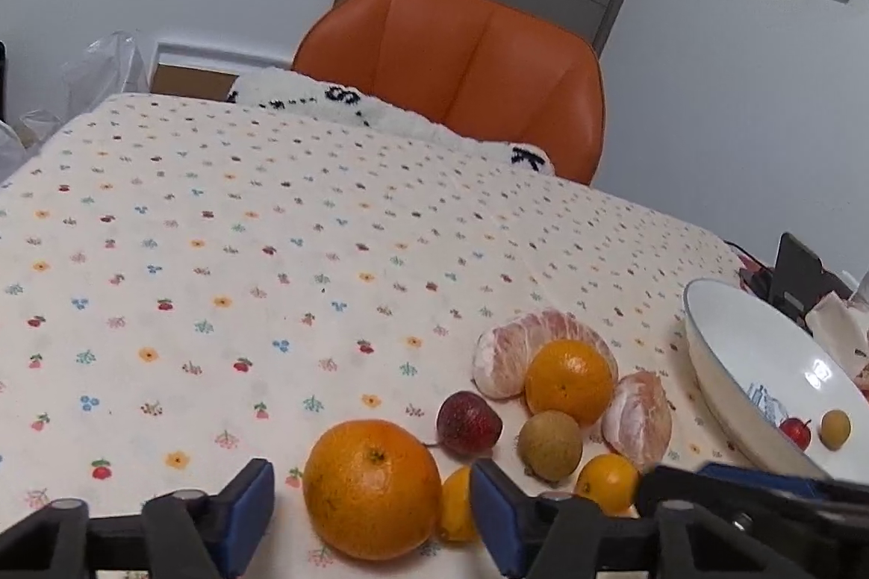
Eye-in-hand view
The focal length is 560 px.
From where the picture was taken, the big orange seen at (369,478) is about 14.8 cm away.
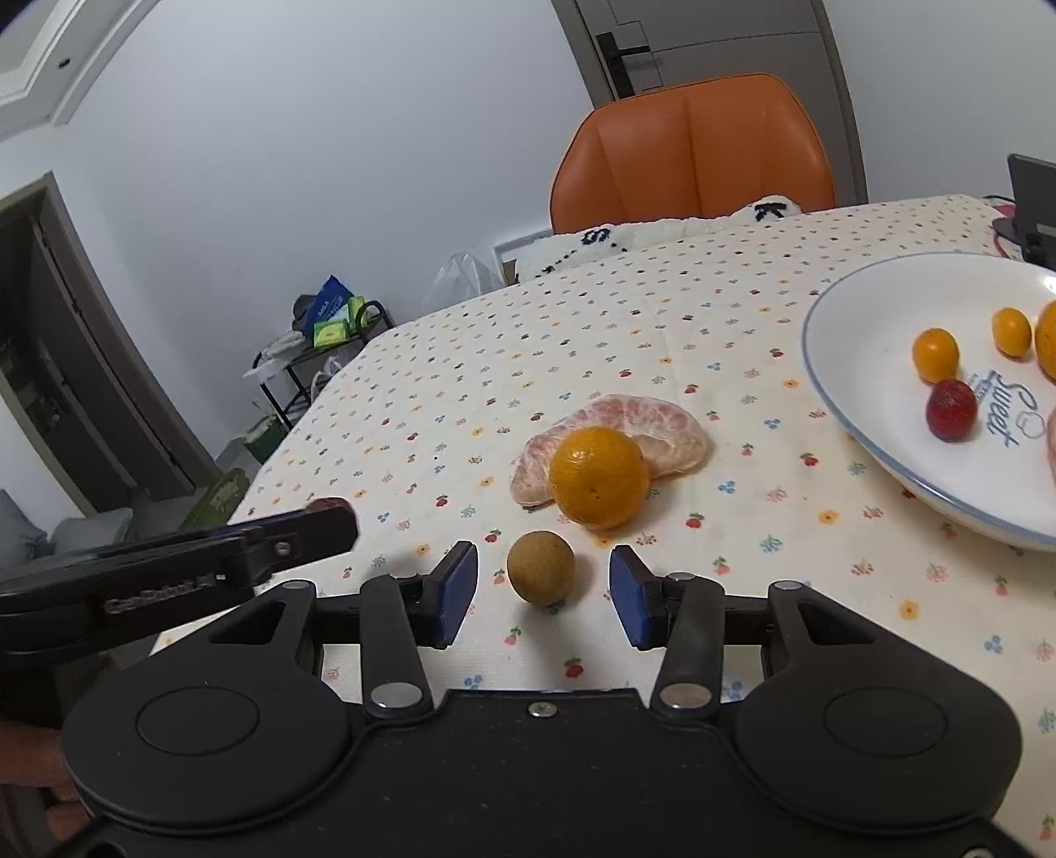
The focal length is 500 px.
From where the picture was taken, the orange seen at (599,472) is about 17.6 cm away.
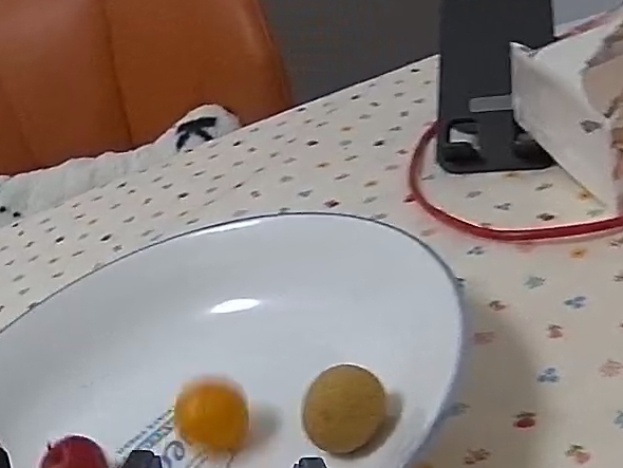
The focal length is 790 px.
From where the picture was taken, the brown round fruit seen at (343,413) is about 23.1 cm away.
